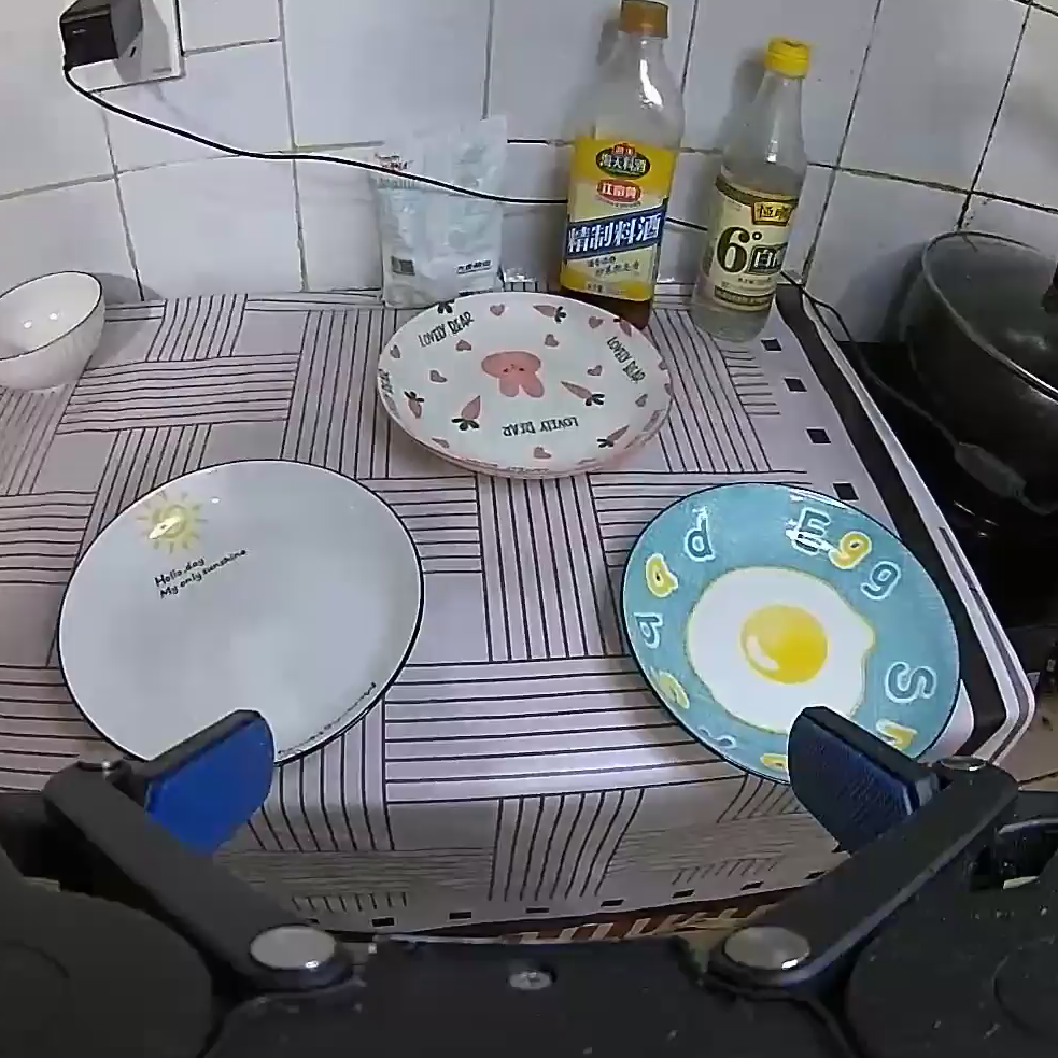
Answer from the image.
Query: check: width of the pink bear plate @ column 531, row 384 < 11 cm? Return a boolean.
Result: false
Query: depth from camera for the black pot @ column 1033, row 365
(in centimeters) No need to be exact.
Result: 49 cm
